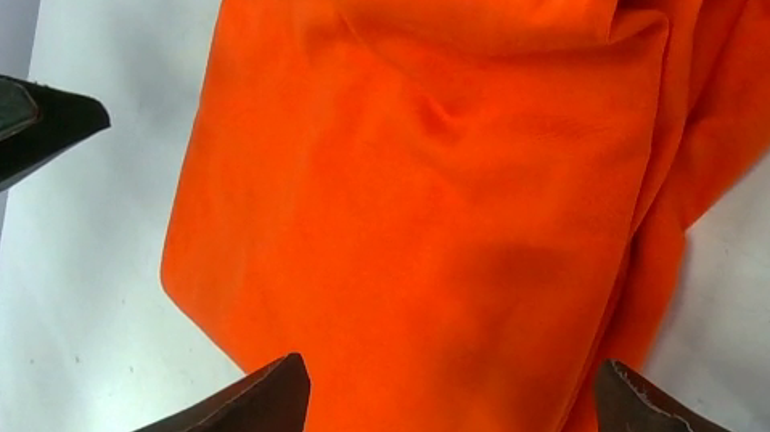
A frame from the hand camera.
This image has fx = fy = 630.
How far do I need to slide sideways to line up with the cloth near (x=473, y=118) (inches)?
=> right 0.2
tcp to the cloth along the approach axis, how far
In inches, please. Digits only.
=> 2.9
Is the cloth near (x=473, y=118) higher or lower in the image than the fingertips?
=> higher
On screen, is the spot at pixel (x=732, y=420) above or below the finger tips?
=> below
